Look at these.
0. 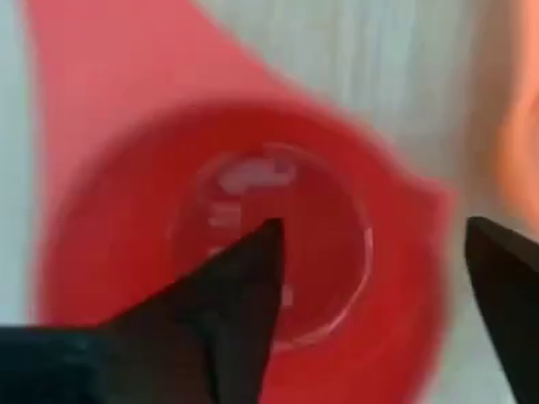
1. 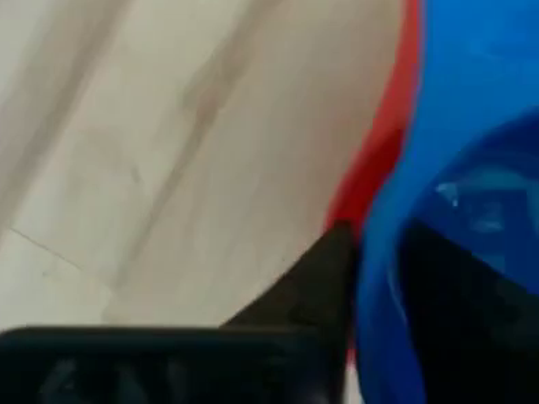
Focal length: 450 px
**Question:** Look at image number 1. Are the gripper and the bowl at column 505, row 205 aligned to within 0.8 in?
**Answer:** Nope

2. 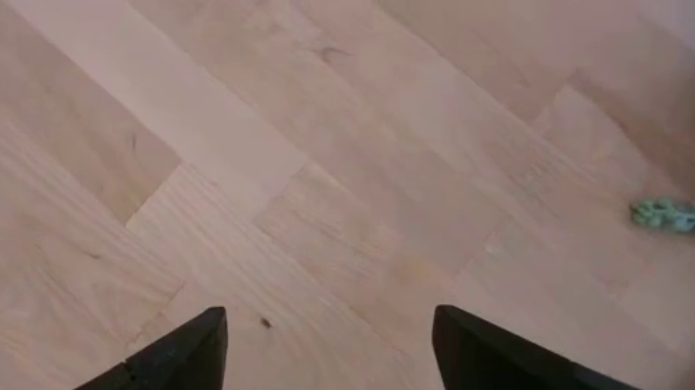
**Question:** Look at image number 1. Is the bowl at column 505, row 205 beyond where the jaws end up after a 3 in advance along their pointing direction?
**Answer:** Nope

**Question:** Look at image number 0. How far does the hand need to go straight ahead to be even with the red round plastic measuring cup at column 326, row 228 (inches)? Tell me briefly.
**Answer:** Roughly 1.3 in.

